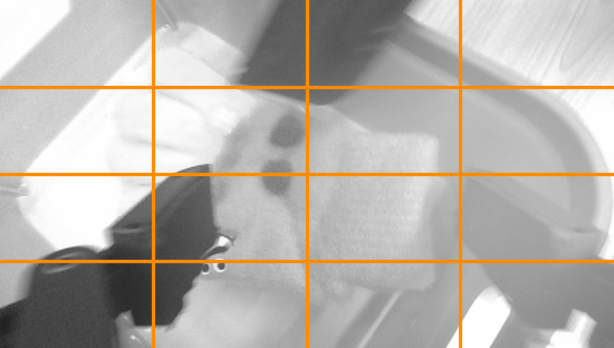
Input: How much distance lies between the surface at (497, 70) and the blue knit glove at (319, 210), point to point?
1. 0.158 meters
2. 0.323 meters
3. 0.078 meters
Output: 3. 0.078 meters
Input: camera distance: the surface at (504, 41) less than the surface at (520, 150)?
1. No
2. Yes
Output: 1. No
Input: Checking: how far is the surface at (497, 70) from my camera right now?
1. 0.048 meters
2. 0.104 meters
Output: 2. 0.104 meters
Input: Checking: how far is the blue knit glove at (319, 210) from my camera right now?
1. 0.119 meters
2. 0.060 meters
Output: 1. 0.119 meters
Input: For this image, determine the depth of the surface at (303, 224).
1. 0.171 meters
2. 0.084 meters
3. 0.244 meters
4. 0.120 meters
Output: 4. 0.120 meters
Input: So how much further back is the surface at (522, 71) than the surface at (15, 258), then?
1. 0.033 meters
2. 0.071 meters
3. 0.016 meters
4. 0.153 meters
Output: 1. 0.033 meters
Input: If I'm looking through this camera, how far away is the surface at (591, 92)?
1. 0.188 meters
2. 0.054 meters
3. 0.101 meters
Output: 1. 0.188 meters
